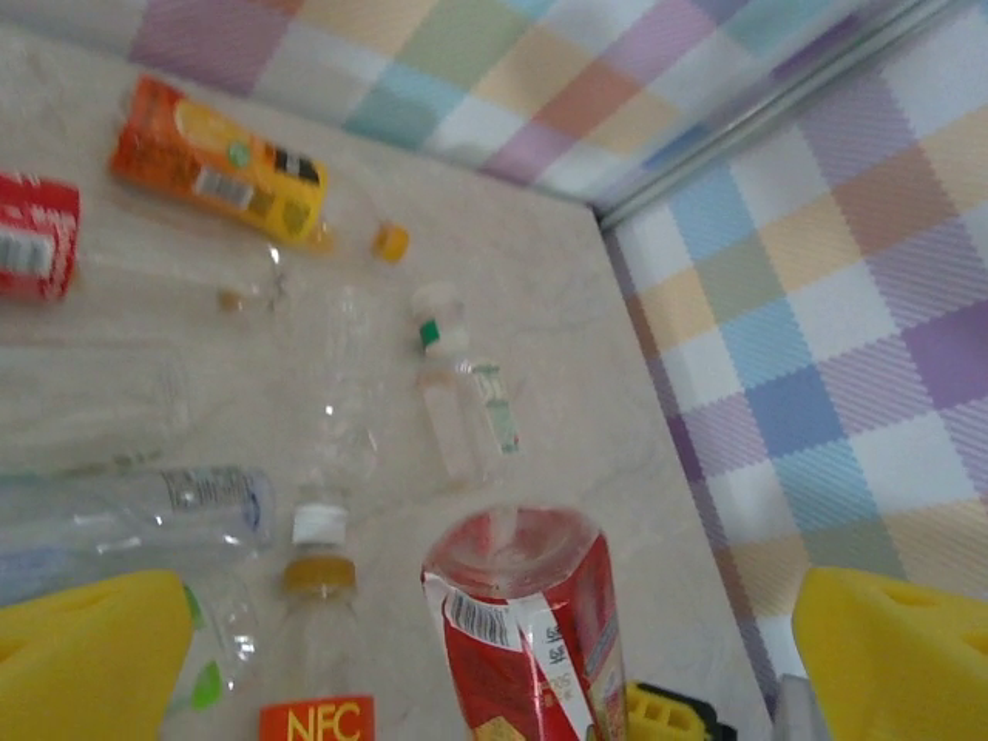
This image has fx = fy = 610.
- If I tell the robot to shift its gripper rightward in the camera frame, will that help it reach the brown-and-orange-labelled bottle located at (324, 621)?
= no
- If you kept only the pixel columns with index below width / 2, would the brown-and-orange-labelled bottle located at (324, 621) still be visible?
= yes
